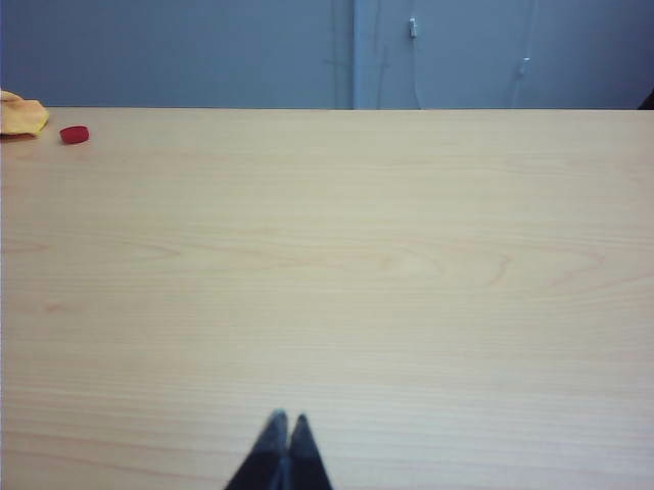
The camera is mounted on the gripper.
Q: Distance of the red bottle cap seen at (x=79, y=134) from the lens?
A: 58.9cm.
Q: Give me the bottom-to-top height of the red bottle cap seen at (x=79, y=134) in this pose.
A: 1.6cm.
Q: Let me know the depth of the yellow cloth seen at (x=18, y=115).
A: 61.9cm.
